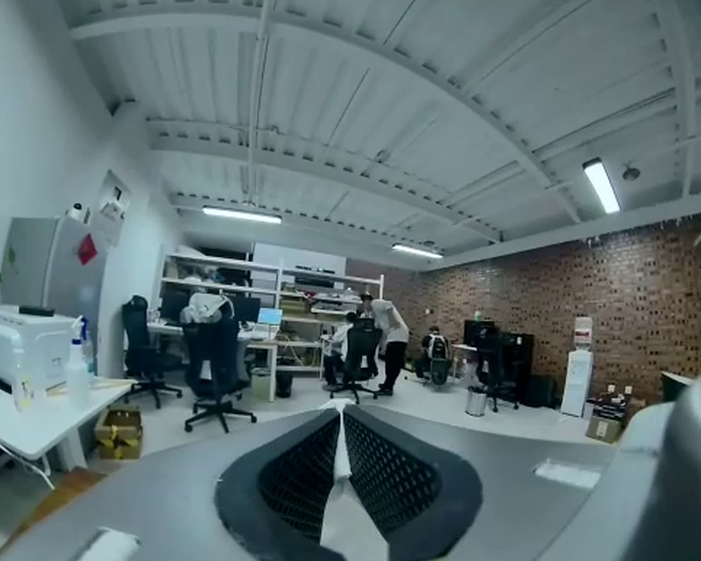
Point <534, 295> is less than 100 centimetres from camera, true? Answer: no
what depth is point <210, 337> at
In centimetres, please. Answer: approx. 146.9 centimetres
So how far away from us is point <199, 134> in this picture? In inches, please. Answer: approx. 70.7 inches
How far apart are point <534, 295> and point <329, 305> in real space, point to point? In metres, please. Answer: approx. 3.519 metres
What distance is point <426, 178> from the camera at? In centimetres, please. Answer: approx. 251.3 centimetres
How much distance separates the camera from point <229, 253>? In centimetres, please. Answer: approx. 448.3 centimetres
